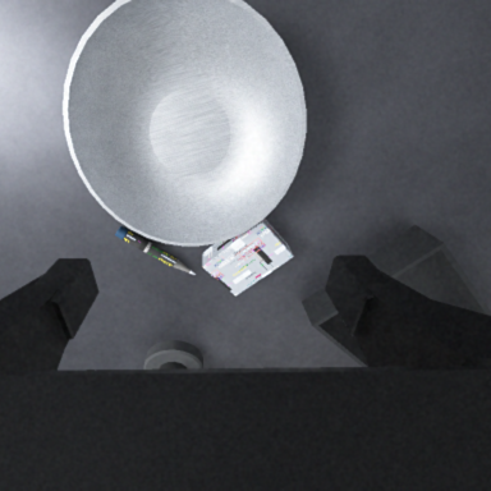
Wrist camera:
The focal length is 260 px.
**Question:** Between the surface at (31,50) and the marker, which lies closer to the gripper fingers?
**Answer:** The marker

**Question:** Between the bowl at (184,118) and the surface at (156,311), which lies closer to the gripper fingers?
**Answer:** The bowl

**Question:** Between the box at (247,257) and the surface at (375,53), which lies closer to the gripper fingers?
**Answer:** The box

